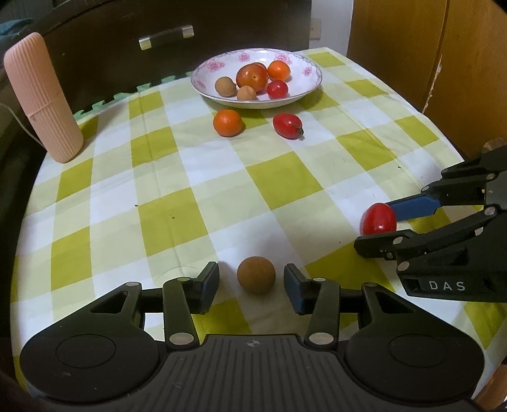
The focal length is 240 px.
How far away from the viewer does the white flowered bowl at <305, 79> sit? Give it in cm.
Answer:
30.3 centimeters
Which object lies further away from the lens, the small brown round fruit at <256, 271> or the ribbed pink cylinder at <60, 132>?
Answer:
The ribbed pink cylinder
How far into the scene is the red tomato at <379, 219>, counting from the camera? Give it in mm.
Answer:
166 millimeters
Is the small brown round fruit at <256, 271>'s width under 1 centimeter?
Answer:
Nope
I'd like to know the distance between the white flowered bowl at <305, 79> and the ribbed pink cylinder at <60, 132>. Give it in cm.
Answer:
34.7 centimeters
